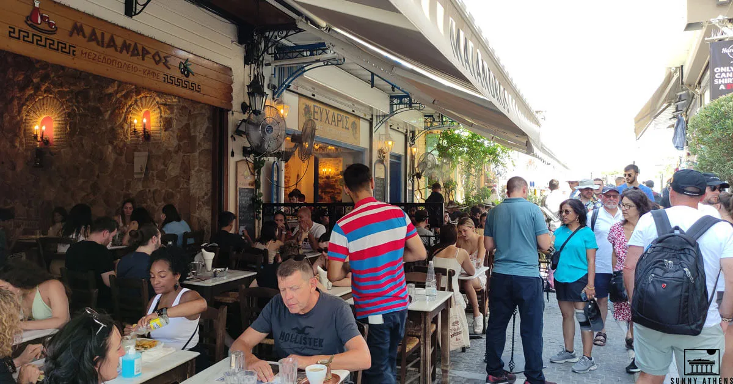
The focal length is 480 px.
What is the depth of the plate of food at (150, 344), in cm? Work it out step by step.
Endpoints: (135, 344), (162, 345)
Actual size ~ 14.4 cm
Size in pixels = sqrt((162 - 135)**2 + (345 - 344)**2) = 27 px
Depth = focal length * actual size / size in pixels = 480 * 14.4 / 27 = 256.0 cm
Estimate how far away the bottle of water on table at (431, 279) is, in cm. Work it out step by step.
Endpoints: (430, 260), (430, 298)
Actual size ~ 32.9 cm
Size in pixels = 298 - 260 = 38 px
Depth = focal length * actual size / size in pixels = 480 * 32.9 / 38 = 415.6 cm
